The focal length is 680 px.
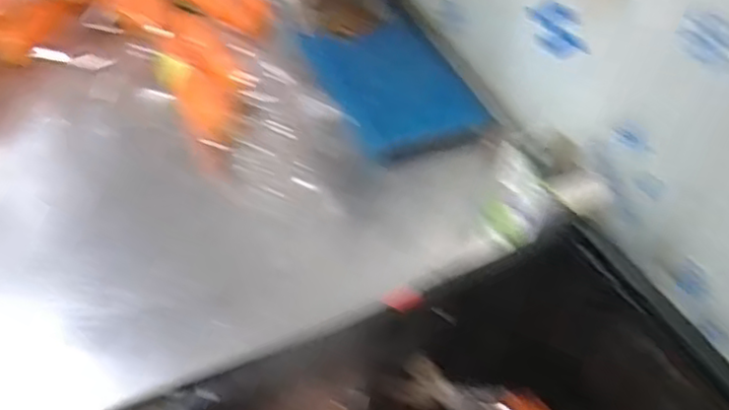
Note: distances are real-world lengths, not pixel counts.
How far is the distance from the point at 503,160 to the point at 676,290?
19.9 cm

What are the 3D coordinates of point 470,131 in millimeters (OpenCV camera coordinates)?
(120, -83, 777)

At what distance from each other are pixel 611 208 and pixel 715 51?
0.630 feet

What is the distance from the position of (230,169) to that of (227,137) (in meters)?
0.038

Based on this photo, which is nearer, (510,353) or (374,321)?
(374,321)

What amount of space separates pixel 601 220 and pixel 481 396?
8.42 inches

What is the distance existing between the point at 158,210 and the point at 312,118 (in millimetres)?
190

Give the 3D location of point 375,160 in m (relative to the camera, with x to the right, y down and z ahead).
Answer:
(0.012, -0.050, 0.758)

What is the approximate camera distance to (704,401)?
1.924 ft

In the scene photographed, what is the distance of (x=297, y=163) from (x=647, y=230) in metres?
0.357

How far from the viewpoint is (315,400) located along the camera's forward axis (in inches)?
22.92

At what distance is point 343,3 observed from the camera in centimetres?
88.8

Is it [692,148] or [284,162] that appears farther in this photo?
[284,162]

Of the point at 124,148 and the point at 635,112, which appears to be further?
the point at 124,148

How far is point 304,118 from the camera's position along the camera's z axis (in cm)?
73.7

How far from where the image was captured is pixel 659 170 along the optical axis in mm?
627

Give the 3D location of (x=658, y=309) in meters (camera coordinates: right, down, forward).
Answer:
(0.253, 0.090, 0.590)

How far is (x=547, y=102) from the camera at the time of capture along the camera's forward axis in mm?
720

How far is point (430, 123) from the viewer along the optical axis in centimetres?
77.3

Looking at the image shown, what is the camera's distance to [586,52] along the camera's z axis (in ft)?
2.184

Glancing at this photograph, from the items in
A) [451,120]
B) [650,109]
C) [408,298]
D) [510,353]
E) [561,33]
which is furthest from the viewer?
[510,353]

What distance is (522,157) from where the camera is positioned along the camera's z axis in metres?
0.644

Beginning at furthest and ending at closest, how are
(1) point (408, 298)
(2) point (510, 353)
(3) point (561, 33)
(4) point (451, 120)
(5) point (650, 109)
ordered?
(2) point (510, 353) → (4) point (451, 120) → (3) point (561, 33) → (5) point (650, 109) → (1) point (408, 298)
